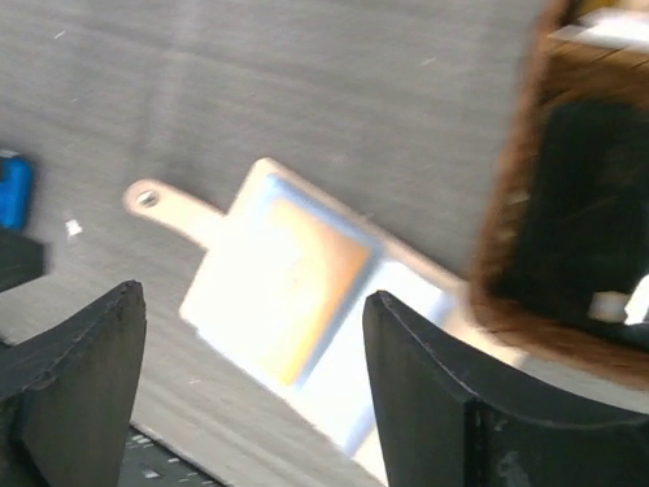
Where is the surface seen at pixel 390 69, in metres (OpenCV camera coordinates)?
(0.031, -0.084, 0.274)

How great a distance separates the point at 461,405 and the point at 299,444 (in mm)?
240

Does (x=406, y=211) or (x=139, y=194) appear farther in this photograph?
(x=139, y=194)

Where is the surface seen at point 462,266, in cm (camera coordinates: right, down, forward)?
(6.3, 1.1, 26.7)

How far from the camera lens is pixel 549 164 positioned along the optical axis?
240 mm

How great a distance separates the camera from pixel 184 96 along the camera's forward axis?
12.46 inches

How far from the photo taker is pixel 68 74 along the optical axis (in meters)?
0.348

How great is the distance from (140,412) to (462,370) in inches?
11.60

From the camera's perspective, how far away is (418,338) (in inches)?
4.28

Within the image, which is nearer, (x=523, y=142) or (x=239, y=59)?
(x=523, y=142)

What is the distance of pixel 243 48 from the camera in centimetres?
30.2

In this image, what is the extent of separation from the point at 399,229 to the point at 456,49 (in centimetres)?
8.6

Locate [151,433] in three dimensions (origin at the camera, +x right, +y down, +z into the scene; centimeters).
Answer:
(-10.8, 11.8, 33.9)

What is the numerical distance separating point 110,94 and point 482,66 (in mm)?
217

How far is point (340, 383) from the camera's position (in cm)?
28.8

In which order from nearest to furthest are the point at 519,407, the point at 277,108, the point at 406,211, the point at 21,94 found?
the point at 519,407
the point at 406,211
the point at 277,108
the point at 21,94

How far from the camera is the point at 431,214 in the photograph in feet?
0.889

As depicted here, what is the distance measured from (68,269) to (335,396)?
0.648ft

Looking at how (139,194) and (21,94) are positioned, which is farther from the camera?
(21,94)

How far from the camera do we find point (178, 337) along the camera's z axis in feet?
1.074

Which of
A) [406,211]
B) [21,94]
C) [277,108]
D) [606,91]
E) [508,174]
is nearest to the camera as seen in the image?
[508,174]

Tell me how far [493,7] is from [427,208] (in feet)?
0.307

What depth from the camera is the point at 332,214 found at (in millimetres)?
285
